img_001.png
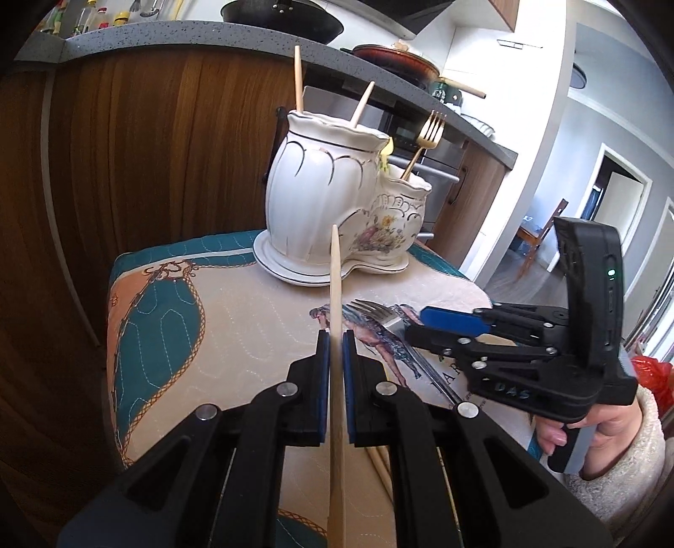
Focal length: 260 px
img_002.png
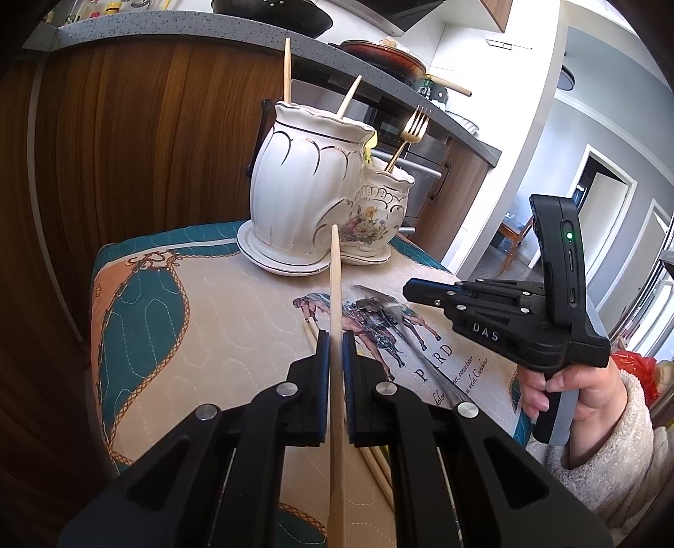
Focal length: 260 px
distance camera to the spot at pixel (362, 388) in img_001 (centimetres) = 8.1
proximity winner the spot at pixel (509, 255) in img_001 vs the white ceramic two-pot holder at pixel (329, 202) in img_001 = white ceramic two-pot holder at pixel (329, 202) in img_001
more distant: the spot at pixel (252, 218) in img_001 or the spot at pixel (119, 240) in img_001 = spot at pixel (252, 218) in img_001
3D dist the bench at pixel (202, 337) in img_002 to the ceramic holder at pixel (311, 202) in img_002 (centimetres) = 12.6
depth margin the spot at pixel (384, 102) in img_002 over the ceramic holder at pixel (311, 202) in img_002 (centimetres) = 43.1
